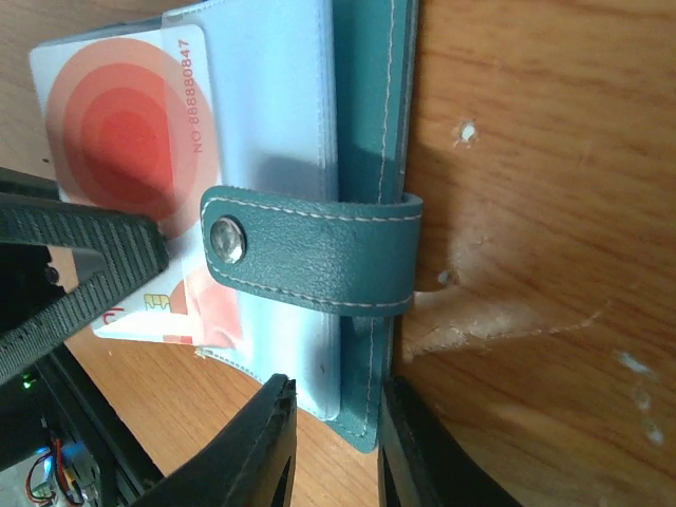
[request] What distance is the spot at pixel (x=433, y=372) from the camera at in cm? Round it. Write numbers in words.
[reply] Nine centimetres
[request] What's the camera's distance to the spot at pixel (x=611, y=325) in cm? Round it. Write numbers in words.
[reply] Six centimetres
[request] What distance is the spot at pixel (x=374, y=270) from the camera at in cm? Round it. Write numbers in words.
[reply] Seven centimetres
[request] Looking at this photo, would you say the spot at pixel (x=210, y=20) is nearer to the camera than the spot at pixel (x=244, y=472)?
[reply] Nope
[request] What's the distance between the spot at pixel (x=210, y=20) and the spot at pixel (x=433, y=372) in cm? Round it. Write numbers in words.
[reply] Nine centimetres
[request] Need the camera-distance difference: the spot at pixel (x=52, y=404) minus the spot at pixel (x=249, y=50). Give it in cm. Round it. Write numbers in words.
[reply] Twenty-one centimetres
